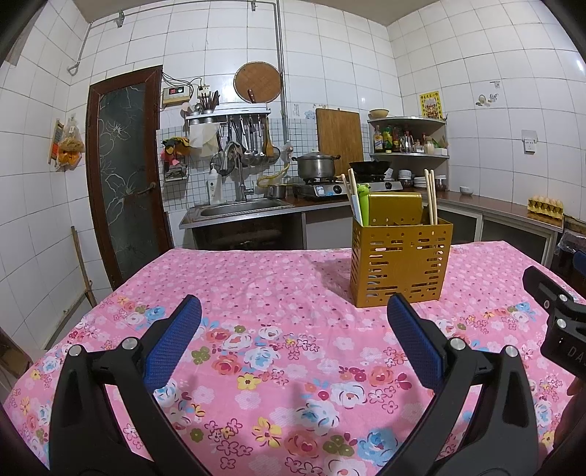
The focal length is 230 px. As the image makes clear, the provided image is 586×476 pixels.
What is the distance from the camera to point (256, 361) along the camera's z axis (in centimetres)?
23.3

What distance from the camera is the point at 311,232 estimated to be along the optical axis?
1245 mm

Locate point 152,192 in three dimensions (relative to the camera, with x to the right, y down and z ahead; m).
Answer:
(-0.986, -0.292, 1.362)

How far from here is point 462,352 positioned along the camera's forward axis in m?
0.050

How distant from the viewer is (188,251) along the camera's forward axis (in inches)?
22.65

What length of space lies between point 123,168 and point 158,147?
1.026 feet

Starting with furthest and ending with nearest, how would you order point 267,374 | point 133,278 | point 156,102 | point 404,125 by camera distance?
point 404,125 → point 156,102 → point 133,278 → point 267,374

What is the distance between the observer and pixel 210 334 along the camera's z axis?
10.94 inches

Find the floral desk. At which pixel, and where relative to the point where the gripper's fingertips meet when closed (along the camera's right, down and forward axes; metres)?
[256, 278], offset (-0.069, 0.053, 0.302)

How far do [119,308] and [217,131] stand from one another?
1.293 m

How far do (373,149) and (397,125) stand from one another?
0.337 metres

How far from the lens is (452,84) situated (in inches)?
50.47

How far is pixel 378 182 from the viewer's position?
1.392 meters

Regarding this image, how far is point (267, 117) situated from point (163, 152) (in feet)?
2.484

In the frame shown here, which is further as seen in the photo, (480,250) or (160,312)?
(480,250)

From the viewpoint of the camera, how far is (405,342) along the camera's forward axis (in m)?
0.077

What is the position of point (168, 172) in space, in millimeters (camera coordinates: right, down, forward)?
(-784, -387, 1244)

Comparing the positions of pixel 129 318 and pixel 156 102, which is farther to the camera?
pixel 156 102
